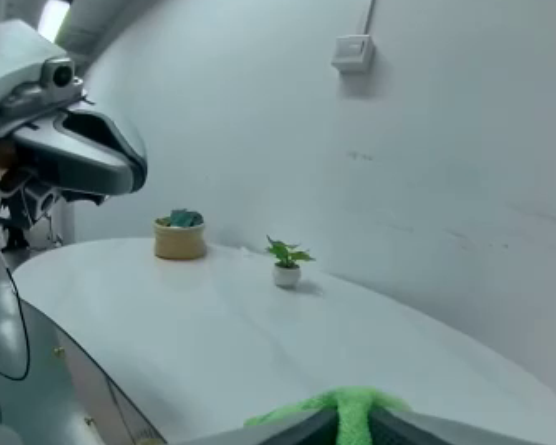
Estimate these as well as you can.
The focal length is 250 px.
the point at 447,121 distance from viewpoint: 468 mm
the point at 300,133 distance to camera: 715 mm
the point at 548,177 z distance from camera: 325 mm
